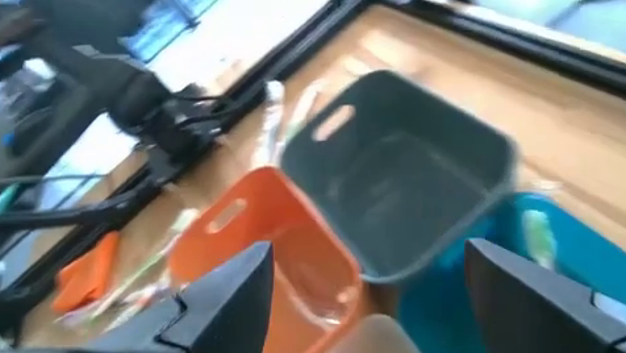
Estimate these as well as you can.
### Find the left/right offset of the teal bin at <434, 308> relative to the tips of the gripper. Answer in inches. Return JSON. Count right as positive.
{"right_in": 2.4}

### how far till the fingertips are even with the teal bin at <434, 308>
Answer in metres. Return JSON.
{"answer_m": 0.167}

